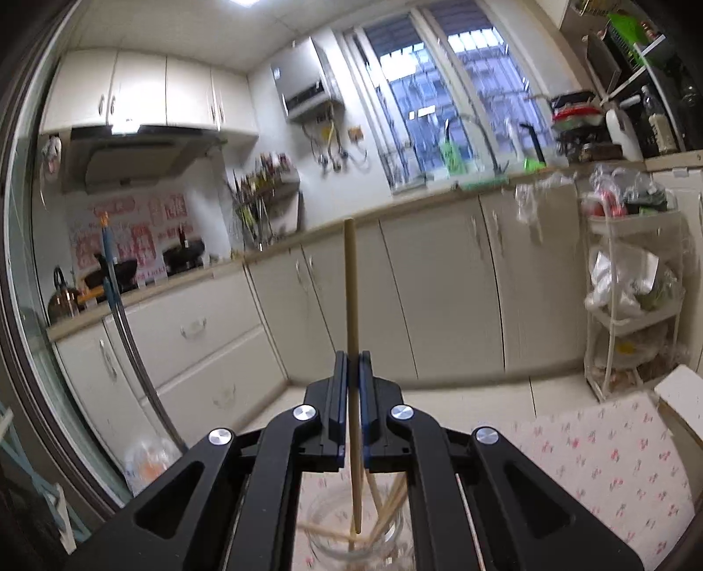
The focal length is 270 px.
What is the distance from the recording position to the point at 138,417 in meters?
0.695

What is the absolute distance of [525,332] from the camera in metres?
0.847

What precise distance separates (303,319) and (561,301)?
1.098 meters

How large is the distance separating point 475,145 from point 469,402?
1.298 metres

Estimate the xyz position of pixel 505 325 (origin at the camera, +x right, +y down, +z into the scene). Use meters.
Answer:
(0.557, 0.114, 0.877)

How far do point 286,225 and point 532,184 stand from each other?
4.603 ft

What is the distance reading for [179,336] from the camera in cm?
94.6

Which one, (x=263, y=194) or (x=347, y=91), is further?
(x=263, y=194)

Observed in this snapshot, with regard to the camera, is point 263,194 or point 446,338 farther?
point 263,194

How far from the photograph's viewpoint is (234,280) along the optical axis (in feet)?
4.104

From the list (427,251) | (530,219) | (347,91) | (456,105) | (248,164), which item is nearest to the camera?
(530,219)

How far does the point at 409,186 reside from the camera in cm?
140.3

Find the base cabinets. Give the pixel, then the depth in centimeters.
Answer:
[440,286], 94.9 centimeters

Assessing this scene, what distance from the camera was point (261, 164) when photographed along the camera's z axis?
163.5 centimetres

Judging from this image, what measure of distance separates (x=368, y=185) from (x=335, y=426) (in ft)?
5.130

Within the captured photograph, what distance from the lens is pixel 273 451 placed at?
0.063 m

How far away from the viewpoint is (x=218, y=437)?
61mm

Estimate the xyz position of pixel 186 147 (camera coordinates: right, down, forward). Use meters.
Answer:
(-0.961, -0.847, 1.165)
